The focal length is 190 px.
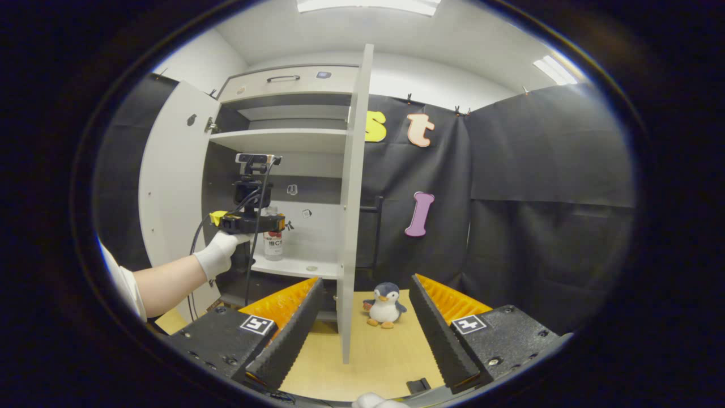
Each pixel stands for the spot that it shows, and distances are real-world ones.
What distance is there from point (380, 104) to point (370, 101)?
72mm

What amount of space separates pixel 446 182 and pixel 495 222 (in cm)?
43.2

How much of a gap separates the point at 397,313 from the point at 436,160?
1.007 m

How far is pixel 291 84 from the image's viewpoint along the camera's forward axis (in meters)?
0.406

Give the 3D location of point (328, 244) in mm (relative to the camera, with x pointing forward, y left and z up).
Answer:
(753, 146, -179)

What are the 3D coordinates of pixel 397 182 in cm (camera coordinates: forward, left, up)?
(105.8, -21.2, 16.9)

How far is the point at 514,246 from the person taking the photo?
72.3 centimetres

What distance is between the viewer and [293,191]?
2.342 ft

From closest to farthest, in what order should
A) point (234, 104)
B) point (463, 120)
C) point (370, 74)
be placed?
point (370, 74), point (234, 104), point (463, 120)

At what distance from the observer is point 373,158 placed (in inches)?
41.02

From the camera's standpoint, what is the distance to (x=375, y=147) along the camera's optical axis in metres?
1.037

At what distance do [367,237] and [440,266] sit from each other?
1.862 feet

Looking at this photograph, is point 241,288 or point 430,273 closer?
point 241,288

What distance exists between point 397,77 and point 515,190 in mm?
1200

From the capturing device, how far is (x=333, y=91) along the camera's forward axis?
43.4 centimetres

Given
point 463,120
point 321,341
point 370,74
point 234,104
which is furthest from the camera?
point 463,120

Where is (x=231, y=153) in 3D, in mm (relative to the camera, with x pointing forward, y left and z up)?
(551, 521, 243)

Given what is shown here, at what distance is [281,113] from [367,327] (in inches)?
43.51

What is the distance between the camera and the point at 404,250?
3.564 ft

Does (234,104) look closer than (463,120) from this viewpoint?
Yes

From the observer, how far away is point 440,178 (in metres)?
1.070

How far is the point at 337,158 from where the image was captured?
71.1cm

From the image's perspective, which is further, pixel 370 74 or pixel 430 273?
pixel 430 273
